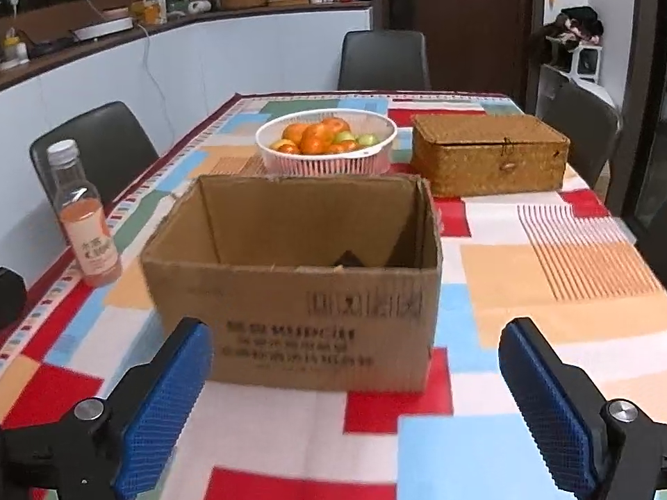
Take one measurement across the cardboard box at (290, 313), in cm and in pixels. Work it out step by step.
Real size ~ 20.1 cm
Edges: (290, 388), (291, 177)
Size in the image = sqrt((291 - 290)**2 + (388 - 177)**2) = 211 px
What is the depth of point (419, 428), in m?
0.327
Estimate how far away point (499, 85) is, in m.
2.510
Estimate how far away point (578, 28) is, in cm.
192.7
